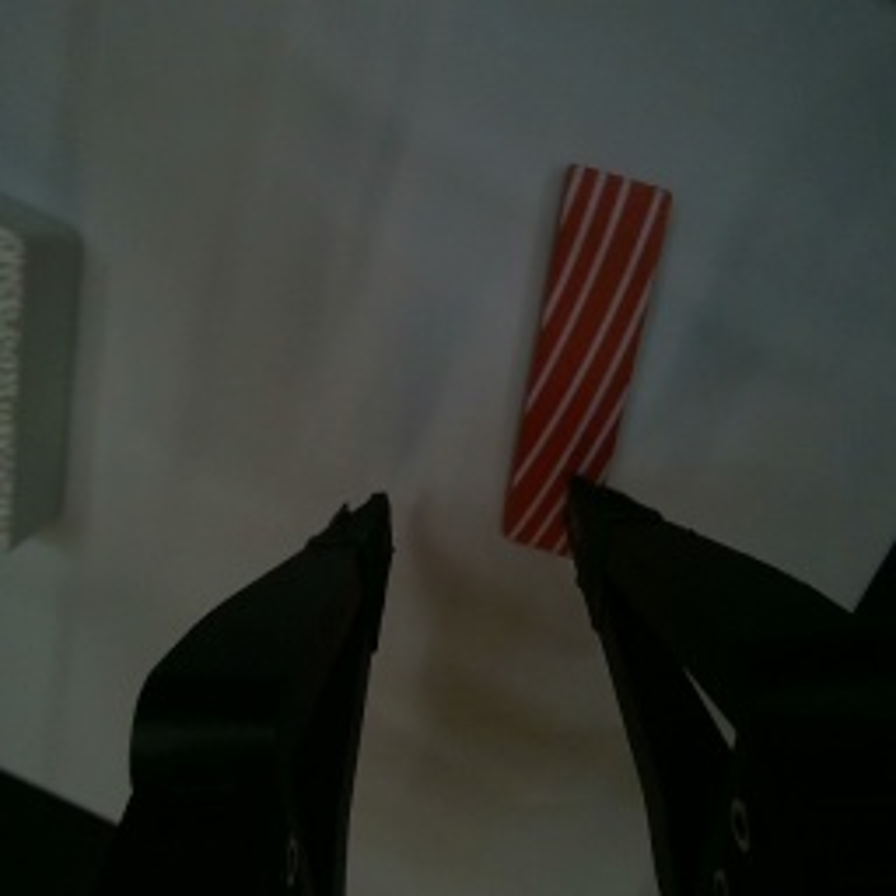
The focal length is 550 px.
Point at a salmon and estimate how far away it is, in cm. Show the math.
Location: (582, 351)
Edge pixels: (535, 352), (631, 373)
Size in the image = sqrt((631 - 535)**2 + (373 - 352)**2) = 98 px
Real size ~ 2.5 cm
Depth = focal length * real size / size in the image = 550 * 2.5 / 98 = 14.0 cm
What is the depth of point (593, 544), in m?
0.125
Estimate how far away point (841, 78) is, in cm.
12.6
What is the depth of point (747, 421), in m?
0.145
